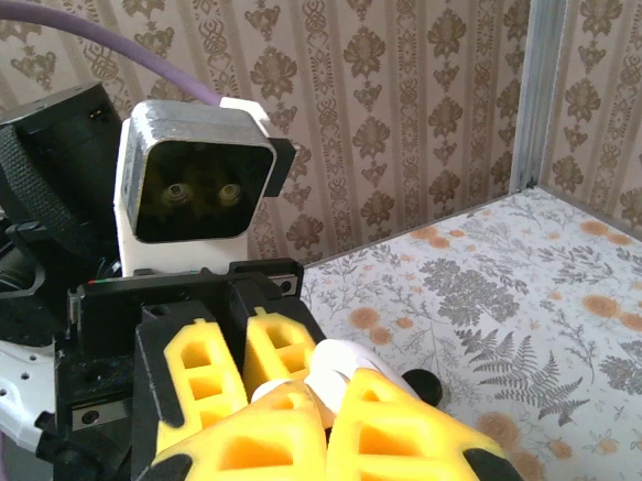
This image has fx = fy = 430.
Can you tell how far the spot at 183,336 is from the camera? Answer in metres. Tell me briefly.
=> Somewhere near 0.14 m.
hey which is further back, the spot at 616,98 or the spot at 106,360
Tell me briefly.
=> The spot at 616,98, by depth.
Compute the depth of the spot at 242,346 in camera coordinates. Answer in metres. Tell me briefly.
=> Around 0.16 m.
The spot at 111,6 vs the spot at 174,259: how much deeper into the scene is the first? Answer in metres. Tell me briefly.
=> Approximately 0.33 m.
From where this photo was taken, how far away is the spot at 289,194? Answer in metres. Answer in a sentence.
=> I'd say 0.71 m.
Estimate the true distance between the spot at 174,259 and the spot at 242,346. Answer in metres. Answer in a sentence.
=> It's about 0.05 m.
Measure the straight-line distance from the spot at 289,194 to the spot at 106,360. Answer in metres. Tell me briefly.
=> Estimated: 0.57 m.
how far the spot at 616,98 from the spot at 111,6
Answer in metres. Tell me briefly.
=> roughly 0.72 m
